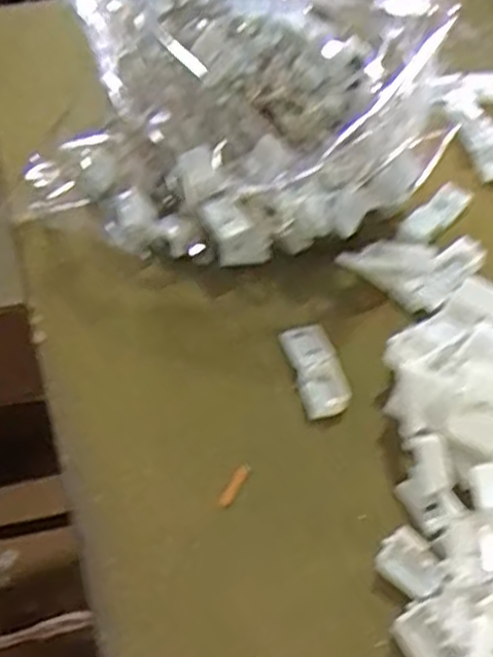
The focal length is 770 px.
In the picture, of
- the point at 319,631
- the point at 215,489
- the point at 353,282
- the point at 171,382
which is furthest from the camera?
the point at 353,282

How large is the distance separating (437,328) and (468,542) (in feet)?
0.377

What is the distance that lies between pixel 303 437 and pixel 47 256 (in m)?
0.190

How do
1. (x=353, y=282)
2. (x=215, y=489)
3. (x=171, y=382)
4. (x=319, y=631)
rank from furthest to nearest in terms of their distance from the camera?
1. (x=353, y=282)
2. (x=171, y=382)
3. (x=215, y=489)
4. (x=319, y=631)

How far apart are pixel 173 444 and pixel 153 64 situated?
21.8 centimetres

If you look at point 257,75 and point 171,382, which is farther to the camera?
point 257,75

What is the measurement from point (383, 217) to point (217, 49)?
136 mm

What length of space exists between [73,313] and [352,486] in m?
0.176

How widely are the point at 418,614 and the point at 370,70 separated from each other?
29.6 cm

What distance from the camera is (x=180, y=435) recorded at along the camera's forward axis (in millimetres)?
371

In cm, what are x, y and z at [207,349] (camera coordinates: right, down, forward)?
(-2.1, 1.1, 40.6)

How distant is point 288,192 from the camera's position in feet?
1.378

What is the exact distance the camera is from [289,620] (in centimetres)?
31.5

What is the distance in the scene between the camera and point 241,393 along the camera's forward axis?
15.31 inches

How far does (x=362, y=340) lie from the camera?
41.2cm

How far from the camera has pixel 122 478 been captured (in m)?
0.357

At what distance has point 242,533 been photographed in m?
0.339

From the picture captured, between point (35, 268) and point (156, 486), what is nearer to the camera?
point (156, 486)

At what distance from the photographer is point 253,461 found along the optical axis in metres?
0.362

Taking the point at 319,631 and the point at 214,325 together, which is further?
the point at 214,325

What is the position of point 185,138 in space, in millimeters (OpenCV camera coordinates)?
(-36, -112, 454)

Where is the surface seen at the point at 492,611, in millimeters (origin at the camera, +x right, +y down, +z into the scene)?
(94, 108, 293)

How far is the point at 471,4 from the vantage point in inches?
25.46
